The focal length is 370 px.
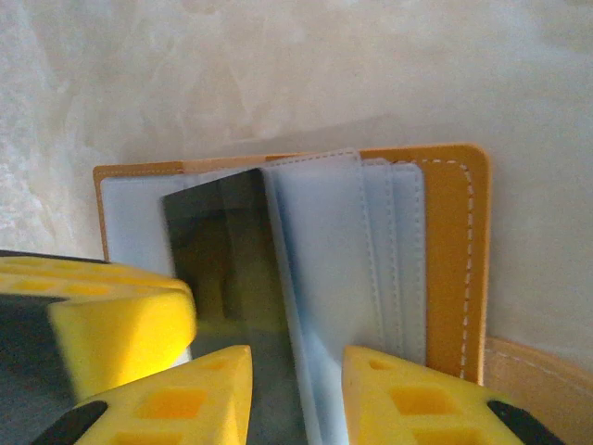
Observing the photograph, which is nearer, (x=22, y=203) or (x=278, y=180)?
(x=278, y=180)

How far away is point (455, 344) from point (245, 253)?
57 mm

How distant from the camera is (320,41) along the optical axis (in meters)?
0.094

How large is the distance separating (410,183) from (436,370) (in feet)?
0.140

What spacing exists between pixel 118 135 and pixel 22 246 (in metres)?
0.171

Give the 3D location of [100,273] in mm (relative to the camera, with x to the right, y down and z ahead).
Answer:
(-62, 15, 114)

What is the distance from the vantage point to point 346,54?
0.295 ft

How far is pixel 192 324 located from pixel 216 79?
79 mm

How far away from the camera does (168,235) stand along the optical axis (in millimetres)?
124

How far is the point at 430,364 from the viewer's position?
82 millimetres

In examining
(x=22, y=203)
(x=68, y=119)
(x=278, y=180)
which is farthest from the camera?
(x=22, y=203)

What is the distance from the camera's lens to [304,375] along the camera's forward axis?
0.328 ft

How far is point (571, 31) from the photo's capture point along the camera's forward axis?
6.3cm

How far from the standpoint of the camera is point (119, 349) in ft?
0.286

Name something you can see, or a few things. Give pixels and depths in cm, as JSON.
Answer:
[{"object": "grey-blue sleeve leaf", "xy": [324, 278], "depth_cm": 9.3}]

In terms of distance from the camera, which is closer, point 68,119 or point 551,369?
point 551,369

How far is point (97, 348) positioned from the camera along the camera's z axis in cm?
8.3

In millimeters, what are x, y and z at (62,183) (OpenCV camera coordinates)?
(-134, -25, 207)
